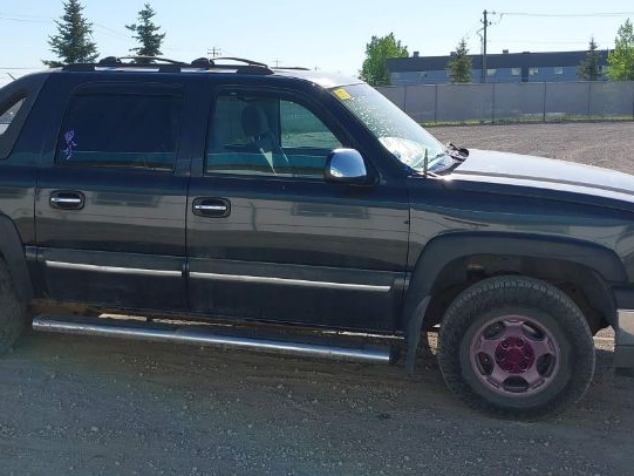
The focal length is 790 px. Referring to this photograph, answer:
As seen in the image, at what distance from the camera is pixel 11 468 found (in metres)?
3.75

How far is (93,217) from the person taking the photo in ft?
15.2

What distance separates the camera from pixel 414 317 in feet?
14.4

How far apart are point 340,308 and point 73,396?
65.6 inches

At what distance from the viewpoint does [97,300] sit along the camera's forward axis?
4824mm

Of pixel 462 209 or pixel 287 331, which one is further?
pixel 287 331

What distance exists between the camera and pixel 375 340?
207 inches

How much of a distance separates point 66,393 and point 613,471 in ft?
9.84

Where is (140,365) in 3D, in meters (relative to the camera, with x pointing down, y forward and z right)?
(0.84, 5.14, -1.16)

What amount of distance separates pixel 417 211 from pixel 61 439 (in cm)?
224

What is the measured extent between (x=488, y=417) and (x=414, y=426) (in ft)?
1.41

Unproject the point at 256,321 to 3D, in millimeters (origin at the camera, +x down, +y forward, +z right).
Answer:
(495, 4682, -362)

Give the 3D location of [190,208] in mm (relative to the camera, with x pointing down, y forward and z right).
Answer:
(-173, 4519, -731)

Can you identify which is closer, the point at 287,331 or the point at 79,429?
the point at 79,429

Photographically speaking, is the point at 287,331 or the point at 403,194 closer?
the point at 403,194

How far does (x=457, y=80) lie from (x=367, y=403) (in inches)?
2322

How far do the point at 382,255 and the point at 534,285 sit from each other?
81 centimetres

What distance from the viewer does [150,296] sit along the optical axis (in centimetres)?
471

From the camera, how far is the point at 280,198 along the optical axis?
4409 mm

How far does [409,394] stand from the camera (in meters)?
4.83

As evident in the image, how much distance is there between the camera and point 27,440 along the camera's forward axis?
4056mm
